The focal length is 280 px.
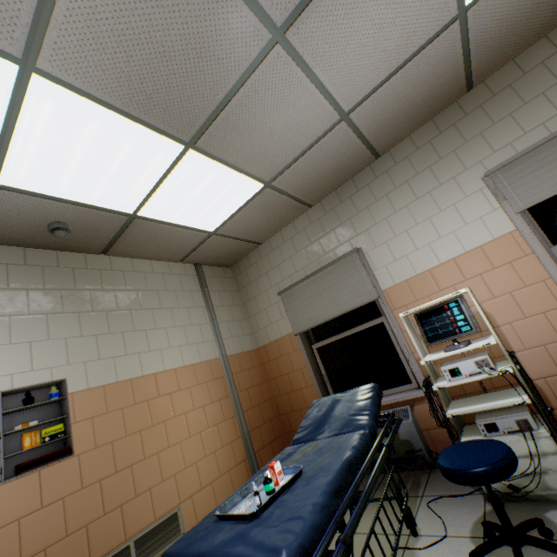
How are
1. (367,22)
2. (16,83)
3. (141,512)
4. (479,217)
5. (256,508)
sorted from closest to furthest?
(256,508)
(16,83)
(367,22)
(141,512)
(479,217)

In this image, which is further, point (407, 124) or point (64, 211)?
point (407, 124)

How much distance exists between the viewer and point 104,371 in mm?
2695

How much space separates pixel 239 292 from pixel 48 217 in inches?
107

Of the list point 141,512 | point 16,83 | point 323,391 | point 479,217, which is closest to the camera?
point 16,83

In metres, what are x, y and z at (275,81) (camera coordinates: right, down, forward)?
(-0.02, -1.42, 2.01)

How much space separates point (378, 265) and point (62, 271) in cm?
340

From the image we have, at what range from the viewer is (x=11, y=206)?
2215mm

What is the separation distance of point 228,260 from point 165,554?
3.58m

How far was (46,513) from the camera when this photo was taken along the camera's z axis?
2.02 m

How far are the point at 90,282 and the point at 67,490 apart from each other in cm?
184

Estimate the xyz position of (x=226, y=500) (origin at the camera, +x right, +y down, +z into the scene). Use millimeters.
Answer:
(-307, 1320, 1653)

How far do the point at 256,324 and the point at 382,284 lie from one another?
205 centimetres

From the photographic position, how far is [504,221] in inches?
103

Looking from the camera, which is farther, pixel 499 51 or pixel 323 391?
pixel 323 391

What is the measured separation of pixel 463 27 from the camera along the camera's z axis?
84.4 inches

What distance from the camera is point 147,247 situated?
3383mm

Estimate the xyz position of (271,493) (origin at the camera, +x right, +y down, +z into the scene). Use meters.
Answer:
(-0.04, 1.18, 1.53)

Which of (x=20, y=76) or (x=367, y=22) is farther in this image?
(x=367, y=22)

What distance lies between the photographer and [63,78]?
157 centimetres

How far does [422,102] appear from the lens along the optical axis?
8.91 feet

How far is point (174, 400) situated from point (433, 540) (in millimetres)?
2540

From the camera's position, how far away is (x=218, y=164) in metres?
2.56
